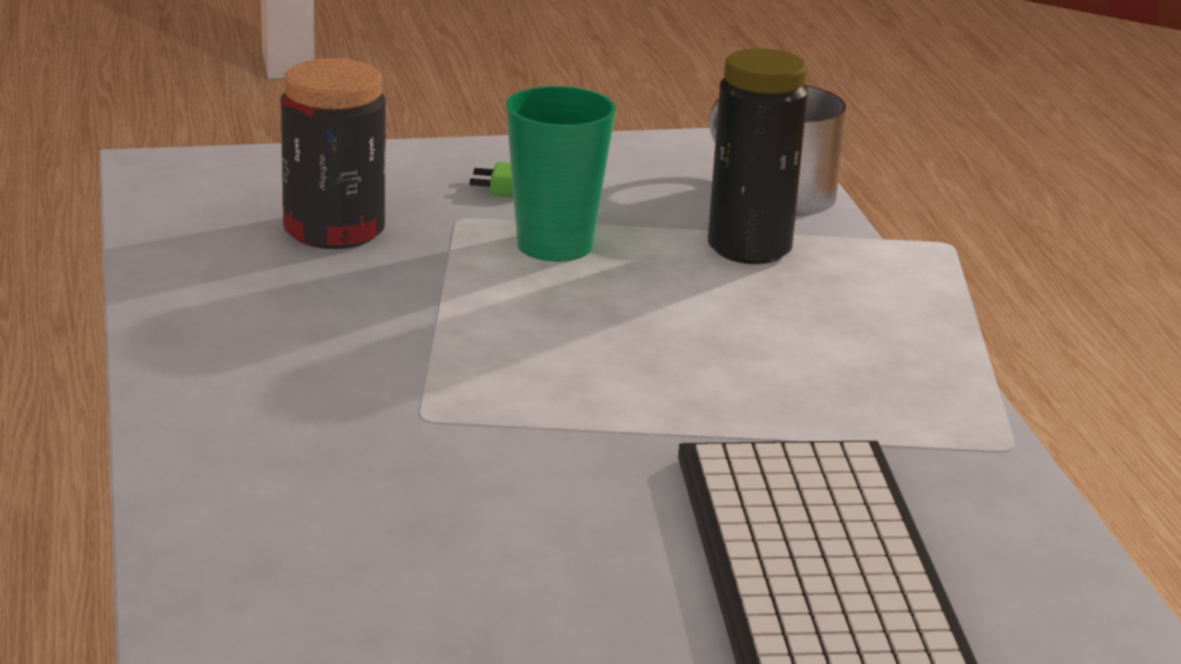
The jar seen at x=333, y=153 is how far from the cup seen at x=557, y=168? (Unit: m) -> Approximately 0.17 m.
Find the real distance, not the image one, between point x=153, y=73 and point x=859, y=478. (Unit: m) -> Approximately 2.81 m.
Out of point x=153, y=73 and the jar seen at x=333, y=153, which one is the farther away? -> Point x=153, y=73.
